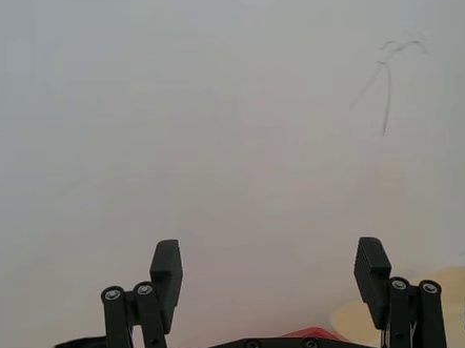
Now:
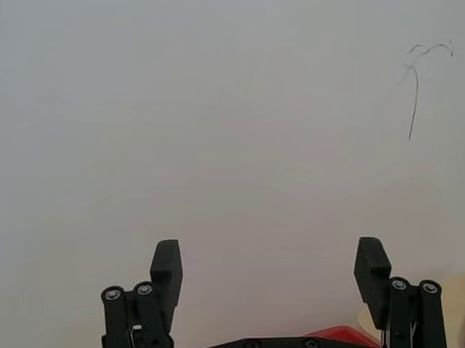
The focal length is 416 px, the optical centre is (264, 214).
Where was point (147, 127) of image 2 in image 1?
[110, 119]
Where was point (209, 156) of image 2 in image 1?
[177, 150]
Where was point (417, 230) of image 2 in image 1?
[390, 228]
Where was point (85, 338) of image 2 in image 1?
[43, 344]
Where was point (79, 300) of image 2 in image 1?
[35, 304]
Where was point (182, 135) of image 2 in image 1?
[147, 128]
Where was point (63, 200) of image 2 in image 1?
[16, 196]
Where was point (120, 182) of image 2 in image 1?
[80, 177]
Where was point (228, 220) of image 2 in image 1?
[197, 217]
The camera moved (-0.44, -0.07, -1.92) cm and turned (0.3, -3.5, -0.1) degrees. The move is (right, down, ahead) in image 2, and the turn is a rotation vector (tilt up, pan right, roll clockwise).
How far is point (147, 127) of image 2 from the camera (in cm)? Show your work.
Match in image 1: (110, 119)
Lens distortion: small
Without the rotation = (110, 119) rotated by (-0.3, 3.5, 0.1) degrees = (139, 123)
Parallax in x = 139 − 147 = -8 px, too small to triangulate
Depth by eye ≈ 45.2 cm
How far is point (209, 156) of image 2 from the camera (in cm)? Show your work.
Match in image 1: (177, 150)
Lens distortion: small
Without the rotation = (177, 150) rotated by (-0.3, 3.5, 0.1) degrees = (203, 153)
Parallax in x = 203 − 209 = -6 px, too small to triangulate
Depth by eye ≈ 49.3 cm
